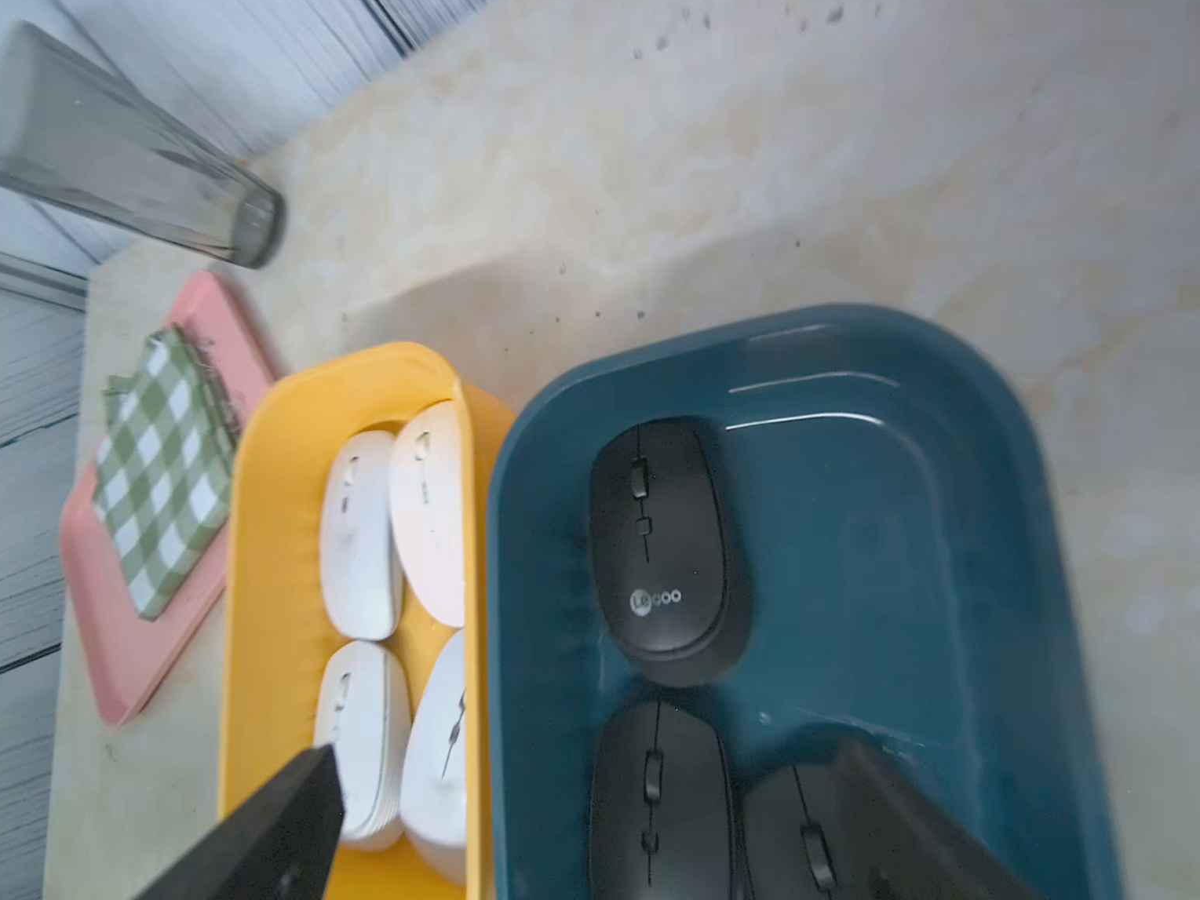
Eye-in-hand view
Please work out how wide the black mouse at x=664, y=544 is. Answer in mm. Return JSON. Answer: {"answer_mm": 54}
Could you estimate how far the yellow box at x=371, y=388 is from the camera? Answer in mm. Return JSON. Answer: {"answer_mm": 256}
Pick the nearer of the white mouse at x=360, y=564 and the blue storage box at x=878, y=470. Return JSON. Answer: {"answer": "blue storage box"}
